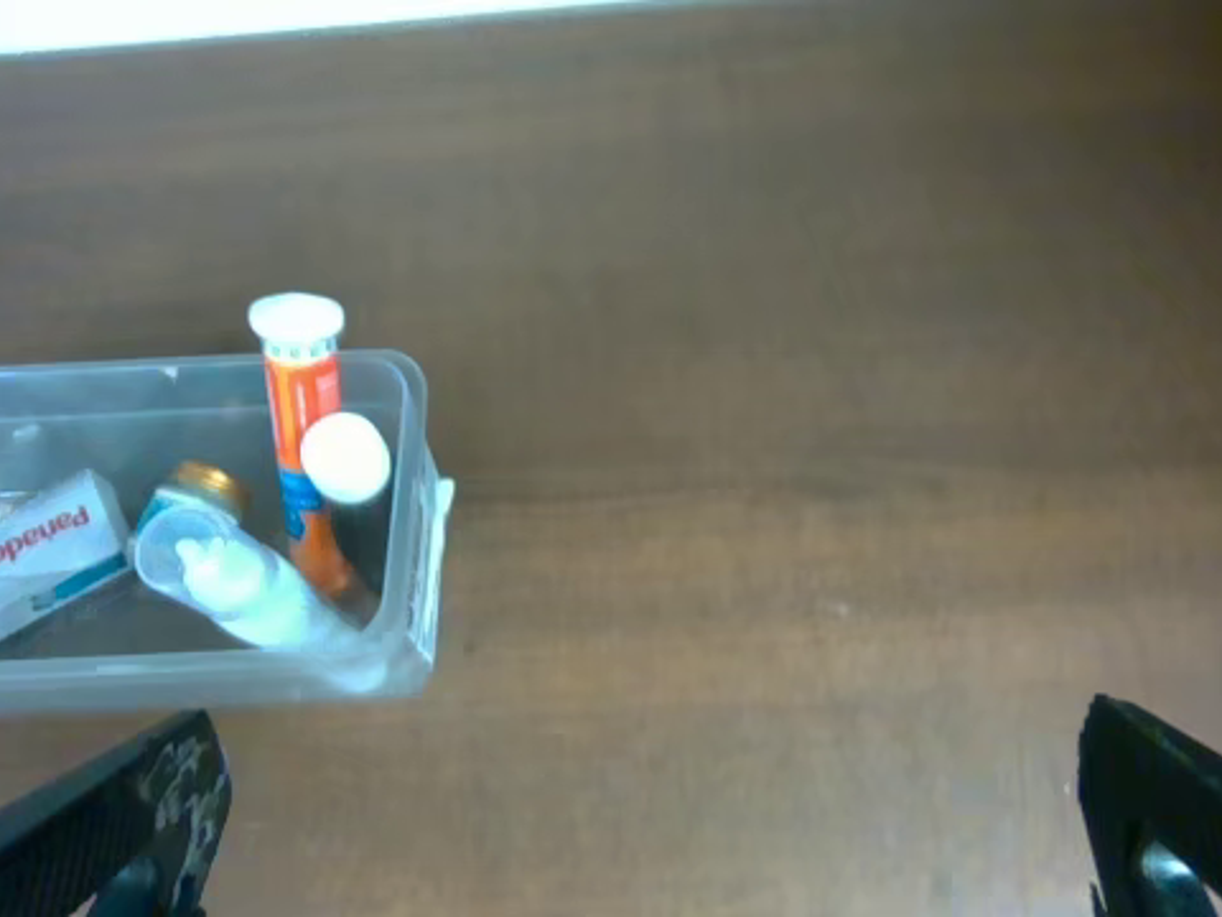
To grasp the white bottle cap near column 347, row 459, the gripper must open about 3 centimeters.
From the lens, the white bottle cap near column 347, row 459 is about 31 centimeters away.
